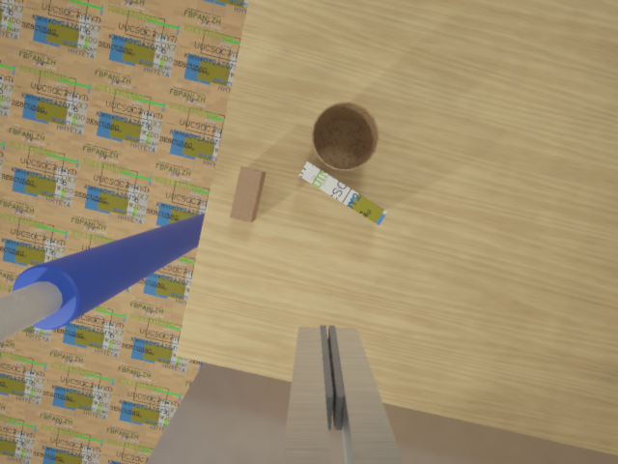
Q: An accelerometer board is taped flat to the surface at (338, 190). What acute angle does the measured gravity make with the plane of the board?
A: approximately 90°
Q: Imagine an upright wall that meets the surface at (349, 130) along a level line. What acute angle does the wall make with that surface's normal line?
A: approximately 0°
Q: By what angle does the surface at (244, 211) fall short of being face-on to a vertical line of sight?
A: approximately 0°
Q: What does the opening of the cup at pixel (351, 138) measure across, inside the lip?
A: approximately 72 mm
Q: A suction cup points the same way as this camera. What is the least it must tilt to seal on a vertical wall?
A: approximately 82°
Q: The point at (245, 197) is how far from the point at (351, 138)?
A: approximately 157 mm
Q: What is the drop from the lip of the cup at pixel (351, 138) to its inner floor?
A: approximately 69 mm
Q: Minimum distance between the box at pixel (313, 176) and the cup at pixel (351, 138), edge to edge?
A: approximately 8 mm
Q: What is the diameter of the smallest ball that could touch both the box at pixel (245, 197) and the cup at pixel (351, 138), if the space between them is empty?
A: approximately 68 mm
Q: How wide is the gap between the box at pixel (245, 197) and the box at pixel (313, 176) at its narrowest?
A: approximately 45 mm
